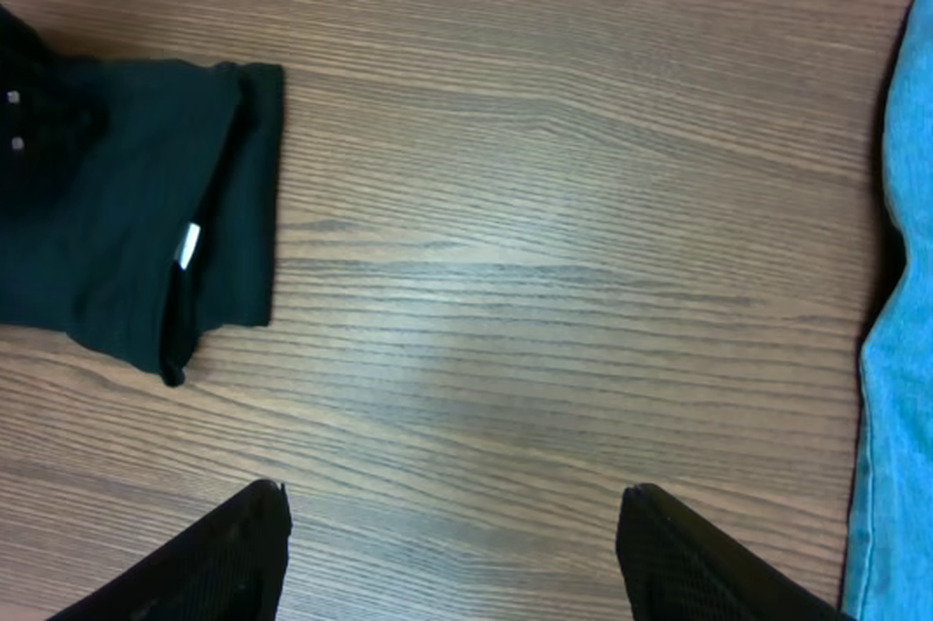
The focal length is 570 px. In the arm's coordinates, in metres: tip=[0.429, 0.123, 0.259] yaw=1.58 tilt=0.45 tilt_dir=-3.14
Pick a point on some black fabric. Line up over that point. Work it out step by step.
Black fabric: pixel (47, 262)
Where the gripper would land: (453, 370)
Error right in the picture: about -0.257 m
Error up in the picture: about 0.067 m
Picture right, in the arm's axes = (cos(yaw), sin(yaw)) = (cos(1.58), sin(1.58)) = (-0.009, 1.000)
Picture up, in the arm's axes = (-sin(yaw), cos(yaw)) = (-1.000, -0.009)
Move = error right * picture right + error up * picture up = -0.257 * (-0.009, 1.000) + 0.067 * (-1.000, -0.009) = (-0.065, -0.258) m
Target = tip + move = (0.429, 0.123) + (-0.065, -0.258) = (0.364, -0.135) m
Distance to move = sqrt((-0.065)^2 + (-0.258)^2) = 0.266 m
Already lined up (within 0.02 m)? 0.266 >= 0.02, so no
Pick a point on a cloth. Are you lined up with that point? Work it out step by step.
Cloth: pixel (932, 527)
Where the gripper would land: (453, 370)
Error right in the picture: about 0.287 m
Error up in the picture: about -0.092 m
Picture right, in the arm's axes = (cos(yaw), sin(yaw)) = (cos(1.58), sin(1.58)) = (-0.009, 1.000)
Picture up, in the arm's axes = (-sin(yaw), cos(yaw)) = (-1.000, -0.009)
Move = error right * picture right + error up * picture up = 0.287 * (-0.009, 1.000) + (-0.092) * (-1.000, -0.009) = (0.089, 0.288) m
Target = tip + move = (0.429, 0.123) + (0.089, 0.288) = (0.518, 0.411) m
Distance to move = sqrt(0.089^2 + 0.288^2) = 0.301 m
Lined up (within 0.02 m)? 0.301 >= 0.02, so no
